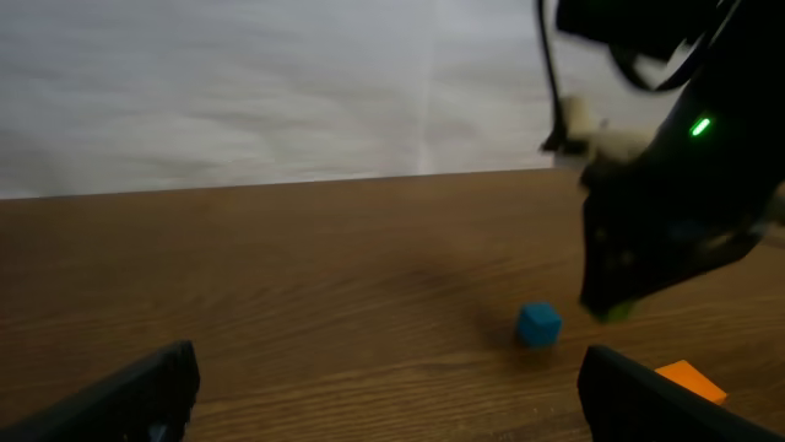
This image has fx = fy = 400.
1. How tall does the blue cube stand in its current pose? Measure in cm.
2.6
